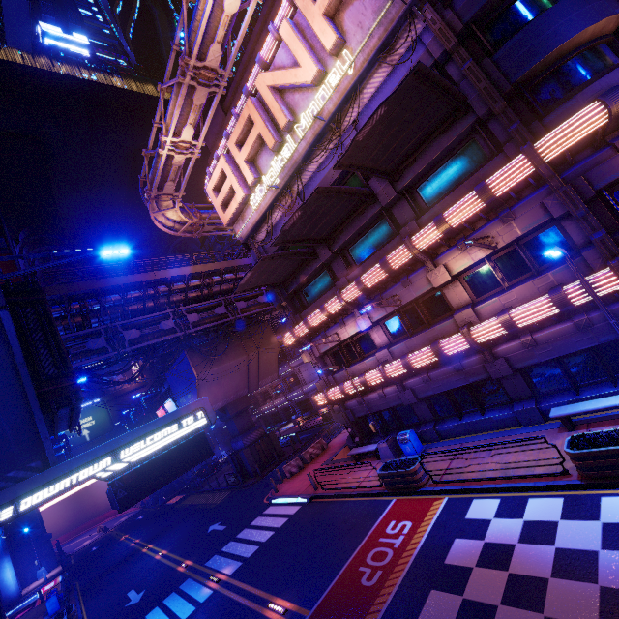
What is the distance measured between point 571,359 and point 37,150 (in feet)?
271

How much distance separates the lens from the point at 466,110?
11773mm

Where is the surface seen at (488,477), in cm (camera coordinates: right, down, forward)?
(640, 599, 1104)

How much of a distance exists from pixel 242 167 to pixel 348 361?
13.9m

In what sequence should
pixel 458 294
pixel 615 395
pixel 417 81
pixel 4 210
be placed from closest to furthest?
pixel 417 81 < pixel 615 395 < pixel 458 294 < pixel 4 210

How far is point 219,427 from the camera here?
59500 millimetres

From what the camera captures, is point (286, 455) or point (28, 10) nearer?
point (286, 455)

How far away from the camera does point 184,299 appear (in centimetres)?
2755

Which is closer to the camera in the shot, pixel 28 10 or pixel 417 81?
pixel 417 81

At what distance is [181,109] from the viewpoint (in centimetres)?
1980

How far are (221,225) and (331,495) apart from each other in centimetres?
2650

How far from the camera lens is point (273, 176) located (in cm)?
1850

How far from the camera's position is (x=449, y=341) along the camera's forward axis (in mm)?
13805

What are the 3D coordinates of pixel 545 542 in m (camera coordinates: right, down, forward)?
(5.99, 5.91, 7.87)

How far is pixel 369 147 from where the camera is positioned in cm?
1178

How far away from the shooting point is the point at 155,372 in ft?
195

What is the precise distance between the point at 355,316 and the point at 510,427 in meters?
9.00

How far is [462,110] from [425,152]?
1942 mm

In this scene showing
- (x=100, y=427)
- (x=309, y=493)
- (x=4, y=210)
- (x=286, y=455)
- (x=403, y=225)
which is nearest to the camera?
(x=403, y=225)

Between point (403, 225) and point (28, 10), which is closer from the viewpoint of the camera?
point (403, 225)

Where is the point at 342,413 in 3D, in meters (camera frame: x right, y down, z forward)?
(2.19, 6.82, 20.31)

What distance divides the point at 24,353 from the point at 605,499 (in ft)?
52.8

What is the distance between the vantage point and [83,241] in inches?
2943
